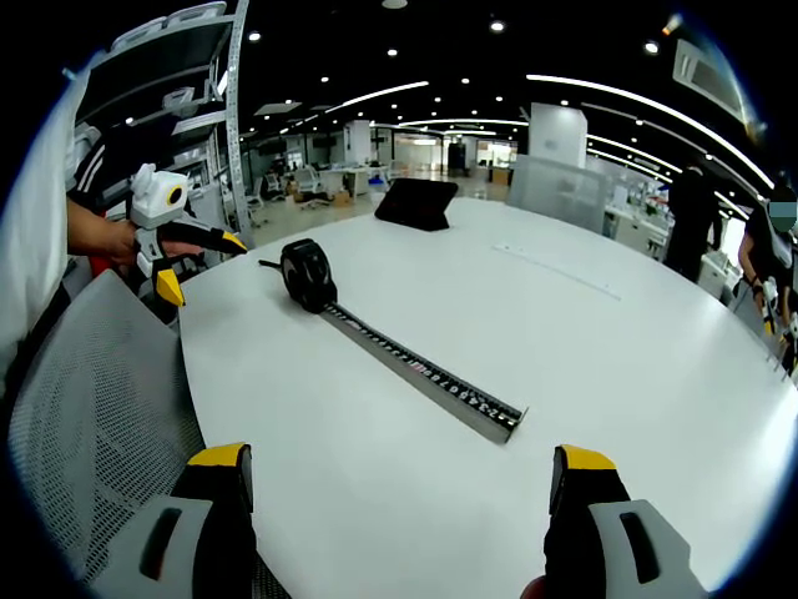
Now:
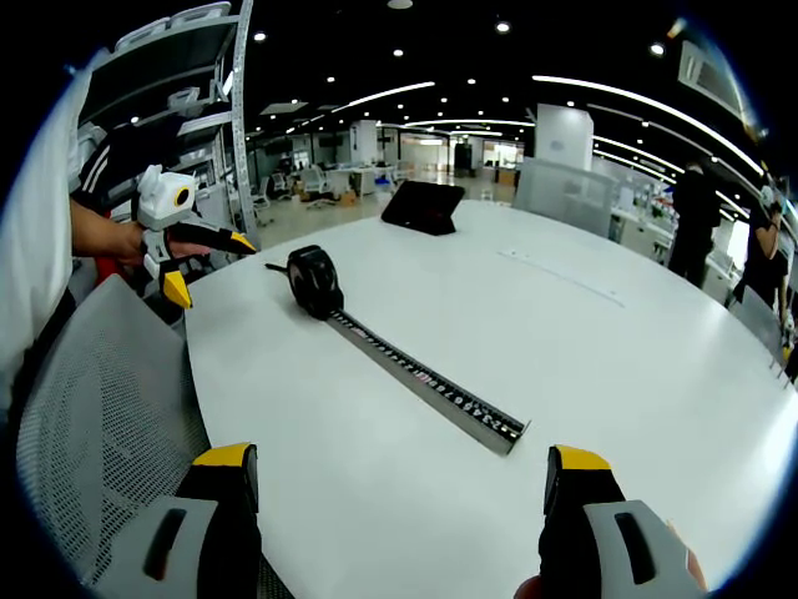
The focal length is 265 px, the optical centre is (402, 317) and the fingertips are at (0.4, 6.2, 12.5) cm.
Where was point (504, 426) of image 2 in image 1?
[501, 414]
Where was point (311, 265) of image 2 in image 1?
[304, 257]
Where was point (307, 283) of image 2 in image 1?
[300, 277]
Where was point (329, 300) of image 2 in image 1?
[323, 293]
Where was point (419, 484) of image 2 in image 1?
[416, 476]
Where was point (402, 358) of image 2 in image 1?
[396, 349]
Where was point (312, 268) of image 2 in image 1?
[305, 261]
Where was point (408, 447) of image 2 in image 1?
[404, 437]
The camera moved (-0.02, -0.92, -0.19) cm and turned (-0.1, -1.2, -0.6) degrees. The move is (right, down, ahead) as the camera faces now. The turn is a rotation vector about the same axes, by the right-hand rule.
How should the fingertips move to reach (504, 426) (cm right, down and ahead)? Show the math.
In image 1: (501, 414)
Lens distortion: too large to triangulate
Depth ≈ 18.4 cm
Right of the camera ≈ 8.0 cm
Down from the camera ≈ 8.6 cm
From the fingertips = (right, down, depth) - fingertips = (8.0, 8.6, 18.4) - (0.4, 6.2, 12.5) = (7.6, 2.4, 5.9) cm
If I closed now, would that point be between the fingertips? no
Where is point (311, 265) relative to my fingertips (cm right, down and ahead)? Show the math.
In image 1: (304, 257)
Lens distortion: small
With the camera's turn undone = (304, 257) rotated by (0.1, 1.2, 0.6) degrees = (311, 256)
Parallax in y = 256 - 265 = -9 px, too small to triangulate
Depth ≈ 30.2 cm
Right of the camera ≈ -11.0 cm
Down from the camera ≈ -6.3 cm
From the fingertips = (right, down, depth) - fingertips = (-11.0, -6.3, 30.2) - (0.4, 6.2, 12.5) = (-11.4, -12.5, 17.7) cm
If I closed now, would that point be between the fingertips? no
